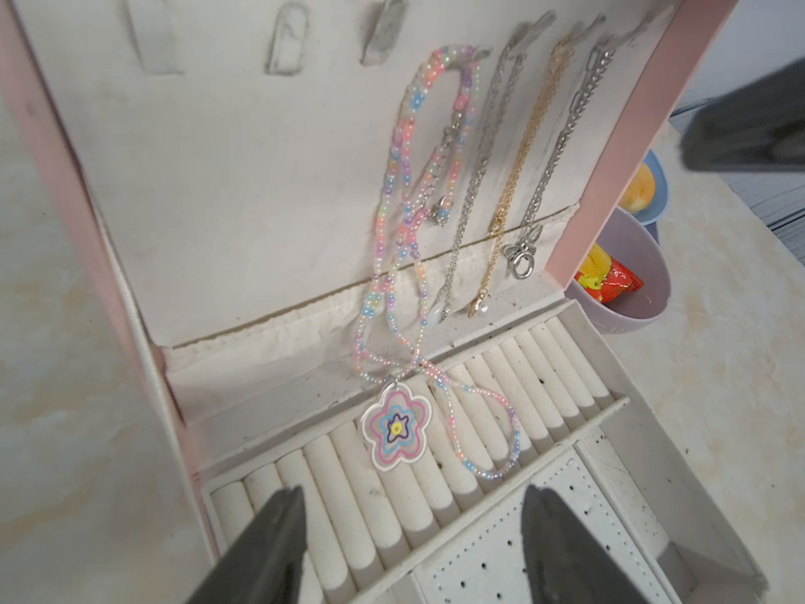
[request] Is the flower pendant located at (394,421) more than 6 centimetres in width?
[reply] No
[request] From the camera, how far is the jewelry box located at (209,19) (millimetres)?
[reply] The jewelry box located at (209,19) sits about 88 millimetres away.
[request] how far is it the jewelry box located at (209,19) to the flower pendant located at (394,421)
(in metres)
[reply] It comes to 0.165 metres.
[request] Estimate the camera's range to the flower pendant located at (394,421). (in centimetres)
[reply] I'd estimate 19.6 centimetres.
